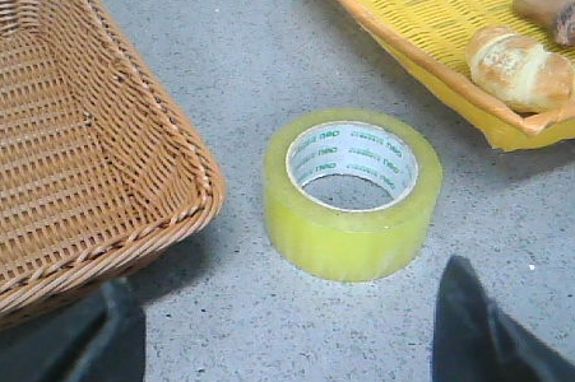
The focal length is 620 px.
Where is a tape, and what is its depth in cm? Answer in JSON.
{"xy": [329, 241], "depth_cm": 35.5}
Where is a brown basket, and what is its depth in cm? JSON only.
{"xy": [51, 168], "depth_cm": 41.5}
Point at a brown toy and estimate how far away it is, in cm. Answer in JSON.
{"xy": [564, 13], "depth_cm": 53.8}
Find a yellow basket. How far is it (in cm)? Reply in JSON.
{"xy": [413, 0], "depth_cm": 60.3}
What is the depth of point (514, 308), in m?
0.372
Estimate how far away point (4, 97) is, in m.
0.466
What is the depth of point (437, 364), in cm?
11.1
